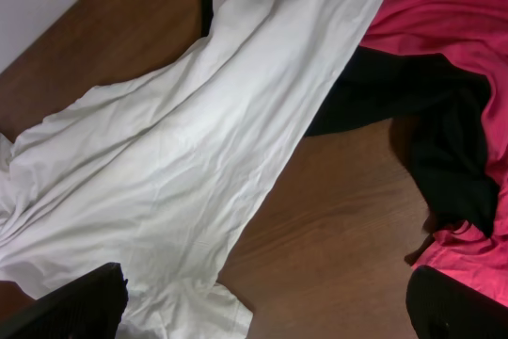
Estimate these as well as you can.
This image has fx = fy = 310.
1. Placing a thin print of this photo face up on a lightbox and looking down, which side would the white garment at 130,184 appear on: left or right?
left
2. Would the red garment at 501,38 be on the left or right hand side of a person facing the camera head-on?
left
